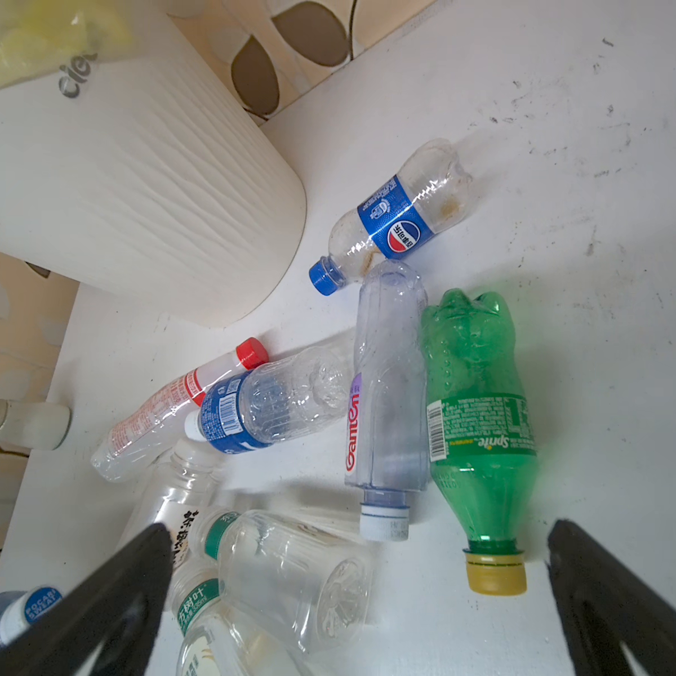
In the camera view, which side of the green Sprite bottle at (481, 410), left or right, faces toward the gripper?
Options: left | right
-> left
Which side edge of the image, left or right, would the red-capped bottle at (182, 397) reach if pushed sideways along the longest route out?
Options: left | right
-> right
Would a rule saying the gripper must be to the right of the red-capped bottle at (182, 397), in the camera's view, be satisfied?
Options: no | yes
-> yes
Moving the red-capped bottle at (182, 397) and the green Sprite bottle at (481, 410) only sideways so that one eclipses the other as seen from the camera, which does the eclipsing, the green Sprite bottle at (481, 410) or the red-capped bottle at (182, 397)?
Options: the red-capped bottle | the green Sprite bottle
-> the green Sprite bottle
